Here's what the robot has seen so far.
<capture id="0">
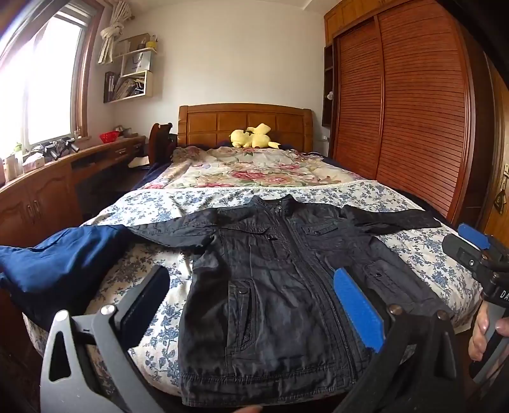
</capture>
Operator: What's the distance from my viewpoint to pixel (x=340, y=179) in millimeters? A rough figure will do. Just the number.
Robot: 1066
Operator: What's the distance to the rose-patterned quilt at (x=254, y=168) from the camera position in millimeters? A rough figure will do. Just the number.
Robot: 1395
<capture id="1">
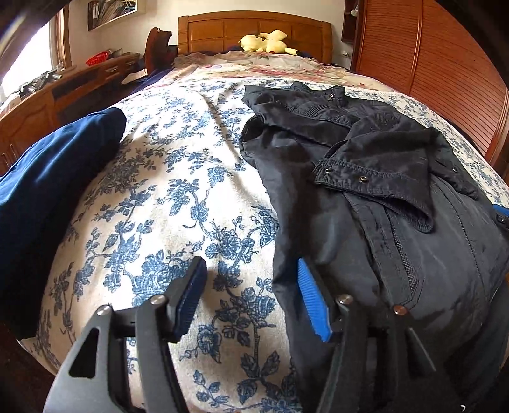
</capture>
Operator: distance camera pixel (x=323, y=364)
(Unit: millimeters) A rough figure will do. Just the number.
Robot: 74
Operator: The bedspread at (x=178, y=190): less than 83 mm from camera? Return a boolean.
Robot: false
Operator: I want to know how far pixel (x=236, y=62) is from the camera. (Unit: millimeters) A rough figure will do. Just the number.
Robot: 1073
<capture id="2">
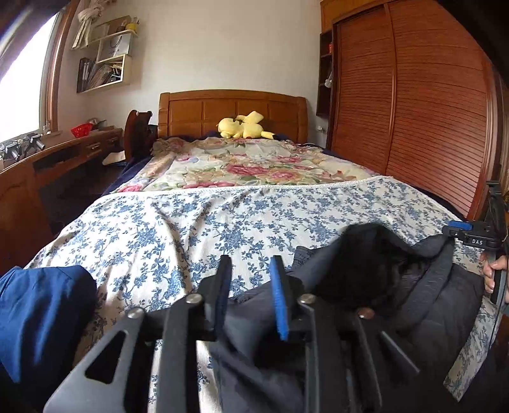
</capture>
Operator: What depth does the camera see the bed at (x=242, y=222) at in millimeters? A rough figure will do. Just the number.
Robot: 511
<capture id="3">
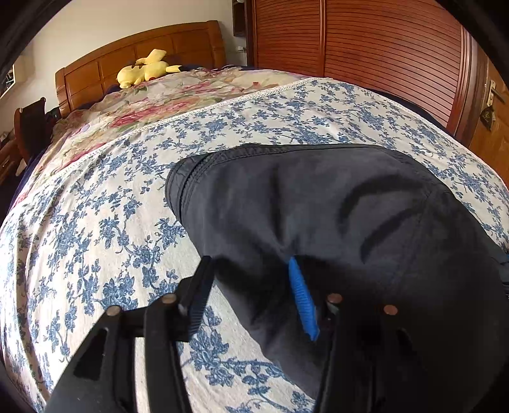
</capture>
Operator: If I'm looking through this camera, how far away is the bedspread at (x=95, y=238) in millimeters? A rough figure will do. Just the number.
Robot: 193
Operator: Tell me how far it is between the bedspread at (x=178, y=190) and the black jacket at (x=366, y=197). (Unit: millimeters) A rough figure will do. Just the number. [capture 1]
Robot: 177
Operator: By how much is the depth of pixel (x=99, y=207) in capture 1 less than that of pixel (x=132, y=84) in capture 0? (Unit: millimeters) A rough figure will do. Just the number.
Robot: 1279
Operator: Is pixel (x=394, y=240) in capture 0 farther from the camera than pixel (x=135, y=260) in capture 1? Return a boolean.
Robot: true
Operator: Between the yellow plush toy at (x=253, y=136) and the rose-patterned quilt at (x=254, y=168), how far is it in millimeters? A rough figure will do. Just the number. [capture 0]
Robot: 585
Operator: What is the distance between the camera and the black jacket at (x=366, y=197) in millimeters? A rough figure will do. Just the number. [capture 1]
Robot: 152
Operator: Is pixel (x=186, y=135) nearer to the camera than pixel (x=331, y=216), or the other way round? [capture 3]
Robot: pixel (x=331, y=216)
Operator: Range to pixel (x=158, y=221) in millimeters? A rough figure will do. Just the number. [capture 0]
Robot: 613
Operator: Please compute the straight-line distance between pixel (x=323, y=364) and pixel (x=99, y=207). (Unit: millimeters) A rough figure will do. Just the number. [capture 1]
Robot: 232
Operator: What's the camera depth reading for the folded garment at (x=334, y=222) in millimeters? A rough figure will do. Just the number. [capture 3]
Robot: 110
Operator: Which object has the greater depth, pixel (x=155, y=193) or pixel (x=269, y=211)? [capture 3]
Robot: pixel (x=155, y=193)
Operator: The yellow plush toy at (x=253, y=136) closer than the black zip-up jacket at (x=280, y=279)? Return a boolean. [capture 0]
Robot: false
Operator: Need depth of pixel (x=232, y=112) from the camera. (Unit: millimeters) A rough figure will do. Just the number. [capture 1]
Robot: 349
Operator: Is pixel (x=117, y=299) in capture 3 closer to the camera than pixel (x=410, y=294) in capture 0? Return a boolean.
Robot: true
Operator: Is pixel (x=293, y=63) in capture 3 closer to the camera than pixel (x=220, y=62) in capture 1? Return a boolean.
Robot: true
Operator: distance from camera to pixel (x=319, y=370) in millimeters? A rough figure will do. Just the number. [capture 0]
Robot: 193
